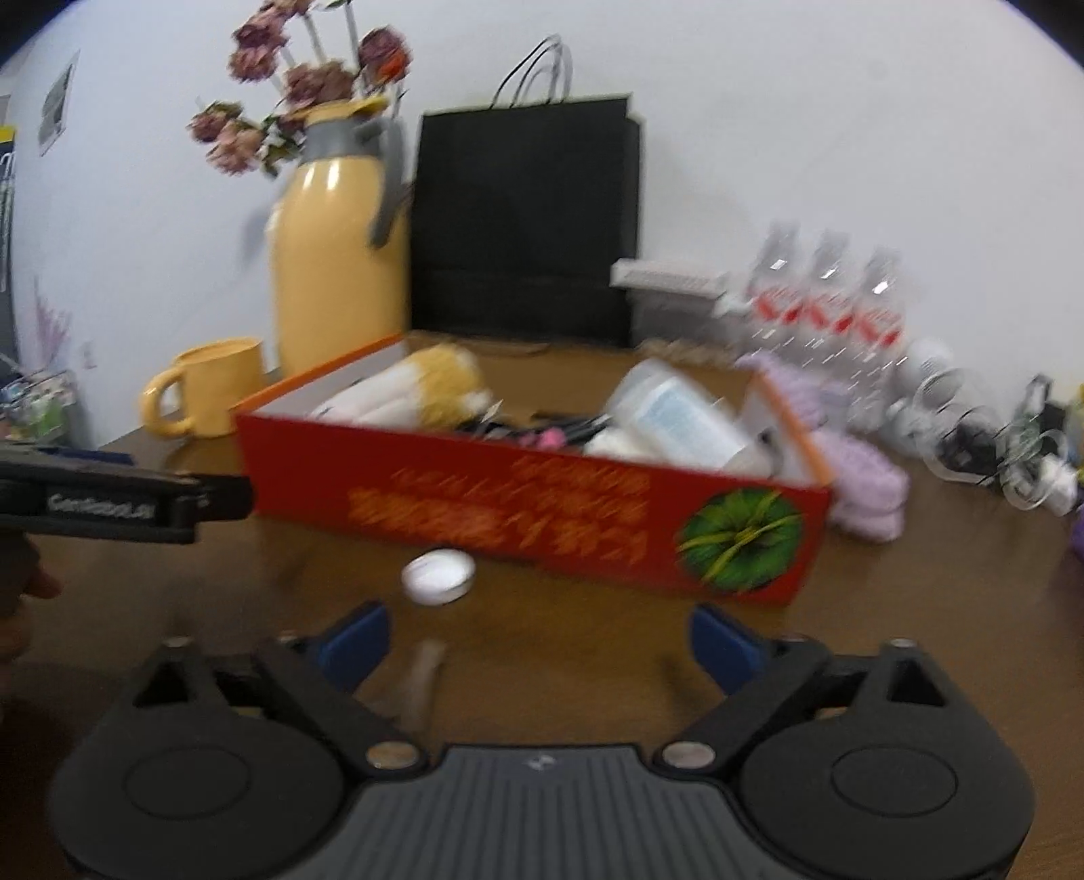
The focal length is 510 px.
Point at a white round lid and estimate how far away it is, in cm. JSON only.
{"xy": [438, 575], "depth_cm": 23.5}
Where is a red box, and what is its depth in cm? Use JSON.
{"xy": [566, 512], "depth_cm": 23.4}
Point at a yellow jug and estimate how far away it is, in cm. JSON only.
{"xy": [337, 230], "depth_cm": 38.3}
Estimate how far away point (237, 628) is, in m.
0.201
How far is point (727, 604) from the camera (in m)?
0.235
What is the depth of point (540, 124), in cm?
42.7
